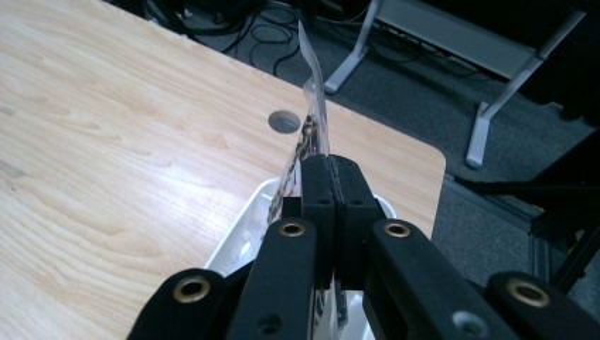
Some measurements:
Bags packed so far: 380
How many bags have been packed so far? 380 bags
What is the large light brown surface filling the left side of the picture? A wooden tabletop
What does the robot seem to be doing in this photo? It is gripping a clear plastic bag above a white container.
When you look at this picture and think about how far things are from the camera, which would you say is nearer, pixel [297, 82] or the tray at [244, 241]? the tray at [244, 241]
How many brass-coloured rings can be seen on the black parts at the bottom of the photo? Four
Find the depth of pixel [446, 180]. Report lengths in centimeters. 122.8 cm
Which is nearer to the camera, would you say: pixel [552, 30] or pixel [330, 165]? pixel [330, 165]
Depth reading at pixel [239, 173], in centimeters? 40.0 cm
